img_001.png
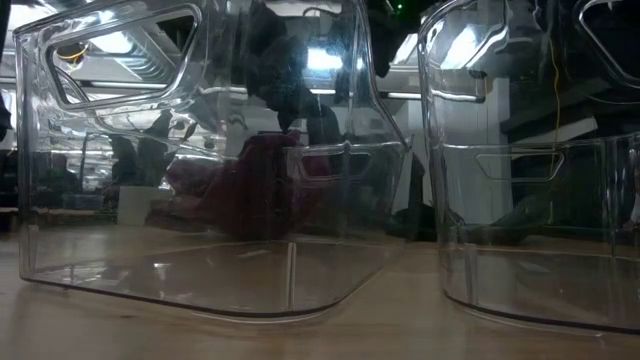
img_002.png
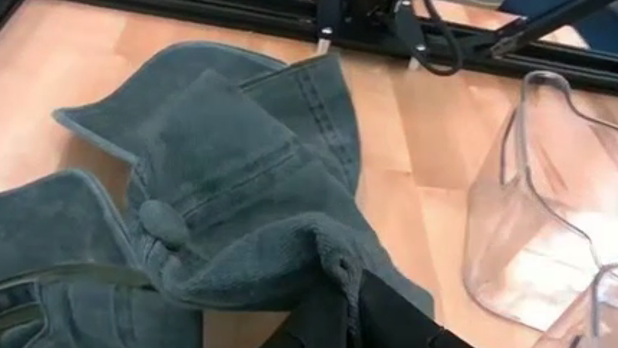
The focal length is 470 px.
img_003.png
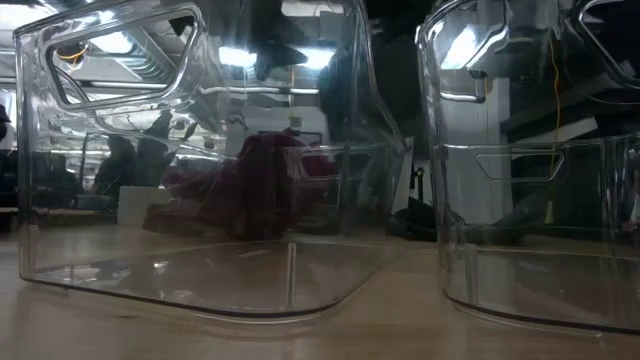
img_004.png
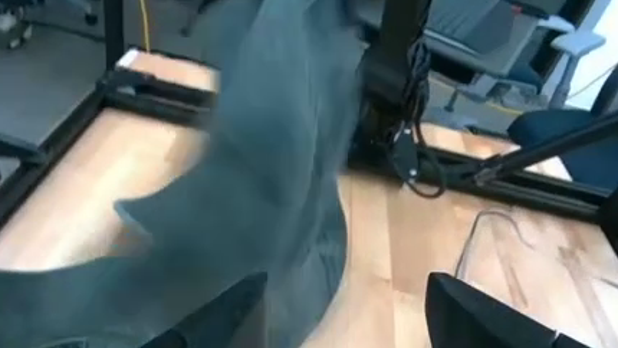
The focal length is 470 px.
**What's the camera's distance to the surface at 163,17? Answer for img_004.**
269.0 cm.

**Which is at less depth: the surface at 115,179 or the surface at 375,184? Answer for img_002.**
The surface at 115,179.

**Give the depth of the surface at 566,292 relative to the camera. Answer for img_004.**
54.2 cm.

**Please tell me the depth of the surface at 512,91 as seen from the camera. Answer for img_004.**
194.3 cm.

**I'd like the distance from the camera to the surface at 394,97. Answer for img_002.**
48.8 cm.

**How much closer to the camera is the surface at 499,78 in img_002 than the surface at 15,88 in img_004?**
143.4 cm.

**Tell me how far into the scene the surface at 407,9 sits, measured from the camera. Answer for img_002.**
57.1 cm.

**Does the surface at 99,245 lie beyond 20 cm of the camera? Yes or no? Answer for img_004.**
Yes.

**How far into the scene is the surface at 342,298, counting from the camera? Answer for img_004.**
45.6 cm.

